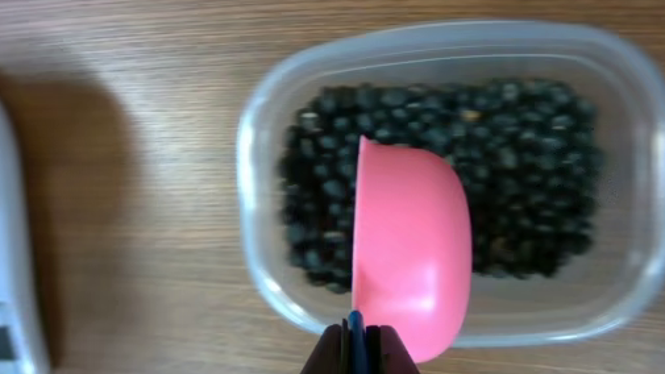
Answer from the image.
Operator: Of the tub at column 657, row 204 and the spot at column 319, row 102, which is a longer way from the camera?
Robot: I'd go with the spot at column 319, row 102.
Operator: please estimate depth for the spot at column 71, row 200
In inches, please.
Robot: Close to 11.0 inches.
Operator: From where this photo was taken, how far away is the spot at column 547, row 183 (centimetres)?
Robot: The spot at column 547, row 183 sits about 18.3 centimetres away.
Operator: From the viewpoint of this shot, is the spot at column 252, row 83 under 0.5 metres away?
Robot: Yes
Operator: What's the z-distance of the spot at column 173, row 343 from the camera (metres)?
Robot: It's about 0.271 metres away.
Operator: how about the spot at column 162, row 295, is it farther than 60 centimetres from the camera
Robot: No
